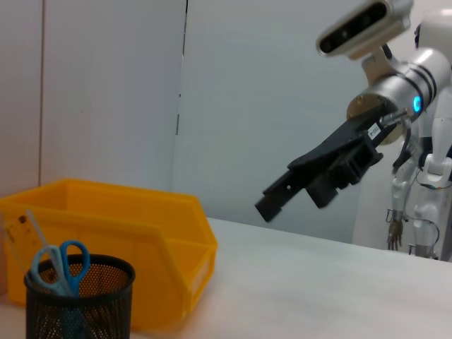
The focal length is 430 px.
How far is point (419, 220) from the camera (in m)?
1.73
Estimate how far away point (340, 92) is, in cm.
86.0
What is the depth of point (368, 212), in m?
2.54
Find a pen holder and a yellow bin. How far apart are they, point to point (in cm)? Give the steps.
Pen holder: pixel (78, 304), depth: about 30.1 cm
Yellow bin: pixel (128, 226), depth: about 42.1 cm
Offset in the image plane: about 4.0 cm
Depth offset = 42.1 - 30.1 = 12.0 cm
Distance = sqrt(offset in the image plane^2 + depth offset^2) = sqrt(4.0^2 + 12.0^2) = 12.6 cm
